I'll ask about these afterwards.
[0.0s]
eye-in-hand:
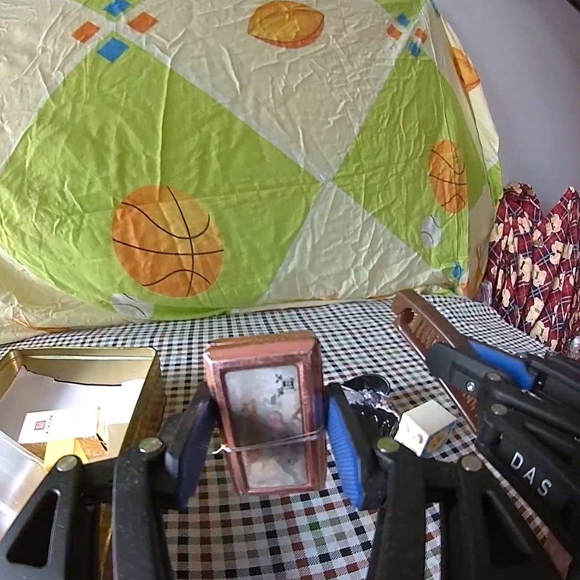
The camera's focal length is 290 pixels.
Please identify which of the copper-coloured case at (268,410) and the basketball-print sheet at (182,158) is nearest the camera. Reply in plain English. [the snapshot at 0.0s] In the comparison between the copper-coloured case at (268,410) and the basketball-print sheet at (182,158), the closer to the camera is the copper-coloured case.
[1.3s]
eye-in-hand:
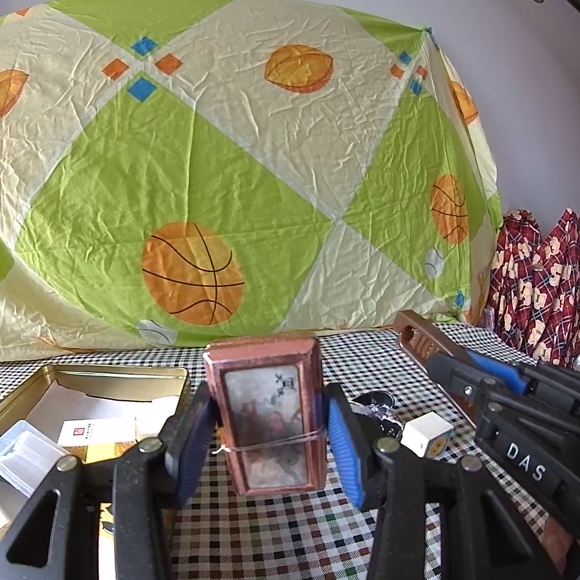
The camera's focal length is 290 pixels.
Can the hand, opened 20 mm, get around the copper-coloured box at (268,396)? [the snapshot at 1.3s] no
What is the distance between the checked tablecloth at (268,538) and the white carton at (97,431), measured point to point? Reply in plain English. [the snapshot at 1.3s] The checked tablecloth at (268,538) and the white carton at (97,431) are 166 mm apart.
